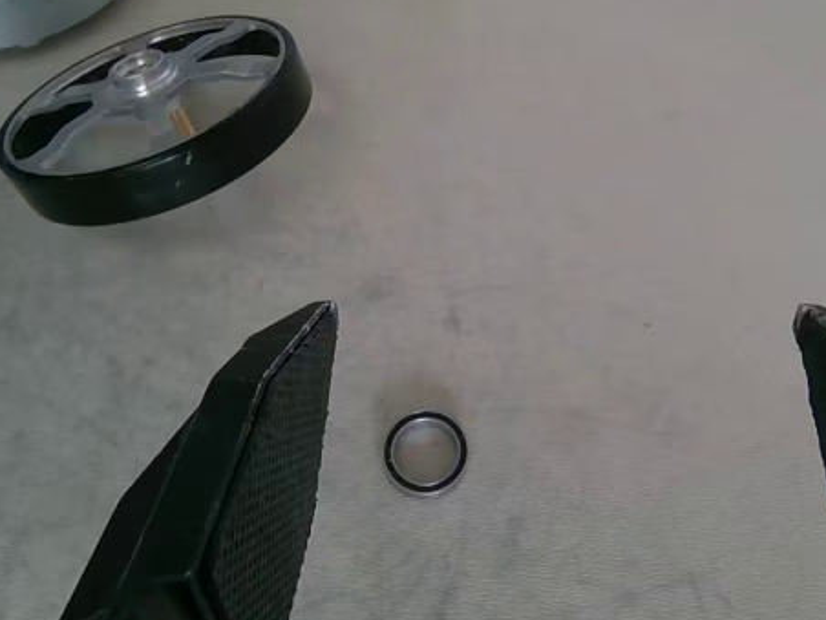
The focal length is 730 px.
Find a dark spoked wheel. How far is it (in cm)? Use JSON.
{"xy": [161, 117], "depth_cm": 18.8}
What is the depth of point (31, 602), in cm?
13.6
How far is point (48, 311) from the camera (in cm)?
17.2
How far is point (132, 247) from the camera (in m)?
0.19
